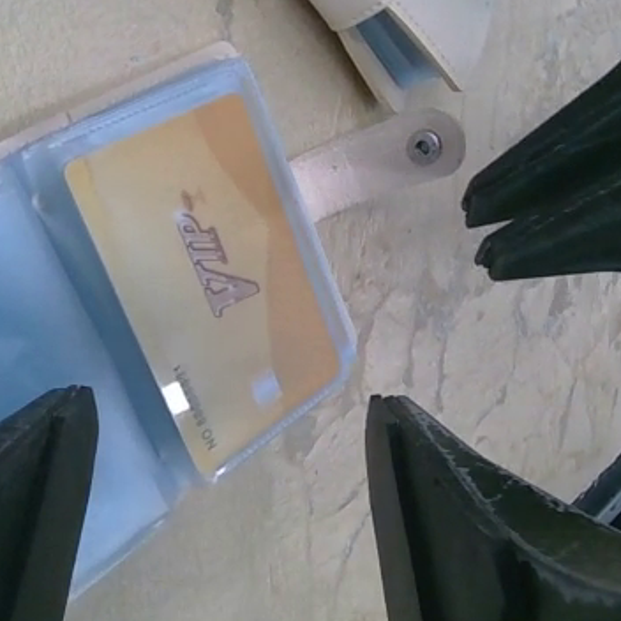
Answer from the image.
**Question:** The camera is staying still. Which way should the beige bifold card holder at (99, 260) move so it's centred from side to side in the photo? Format: JSON
**Answer:** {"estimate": "right"}

**Question:** Measured from the camera's view, what's the offset of the gold card at (172, 189) from the beige bifold card holder at (99, 260) in left/right, up/down and forward/back? I need it in inches. Use signs: + is right and down and forward. Format: JSON
**Answer:** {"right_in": 0.6, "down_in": -0.7, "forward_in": 0.4}

